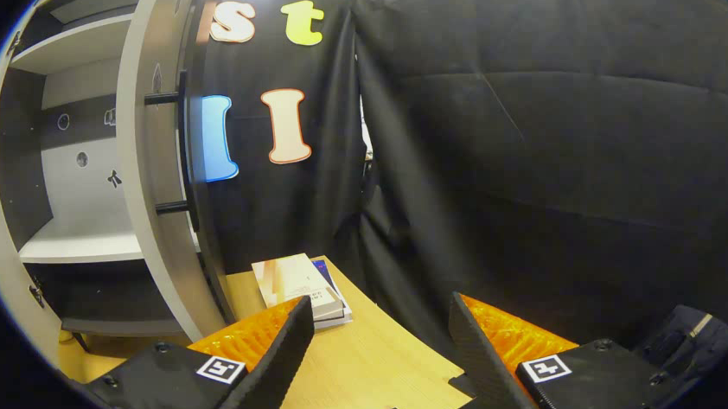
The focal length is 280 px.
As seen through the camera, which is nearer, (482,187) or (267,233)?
(482,187)

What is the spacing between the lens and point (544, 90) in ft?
1.64

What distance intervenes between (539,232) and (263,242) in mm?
903

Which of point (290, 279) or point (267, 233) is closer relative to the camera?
point (290, 279)

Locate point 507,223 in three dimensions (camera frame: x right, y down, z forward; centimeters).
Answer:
(37.8, 6.3, 66.2)

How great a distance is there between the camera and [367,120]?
1.02 meters

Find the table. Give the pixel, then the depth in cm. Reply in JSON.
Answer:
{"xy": [354, 384], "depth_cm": 51.2}

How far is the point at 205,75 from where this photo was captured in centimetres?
71.8

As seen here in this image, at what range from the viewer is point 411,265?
38.71 inches

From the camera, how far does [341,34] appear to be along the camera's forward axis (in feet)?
3.22

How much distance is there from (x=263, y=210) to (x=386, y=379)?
73.6cm

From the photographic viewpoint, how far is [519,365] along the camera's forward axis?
68mm

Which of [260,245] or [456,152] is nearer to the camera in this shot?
[456,152]

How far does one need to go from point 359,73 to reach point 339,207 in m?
0.62

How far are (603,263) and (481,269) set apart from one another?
0.36 metres

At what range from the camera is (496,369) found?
72mm

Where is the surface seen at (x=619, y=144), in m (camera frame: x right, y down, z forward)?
(0.546, -0.132, 0.392)

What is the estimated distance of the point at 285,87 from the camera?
91.5cm
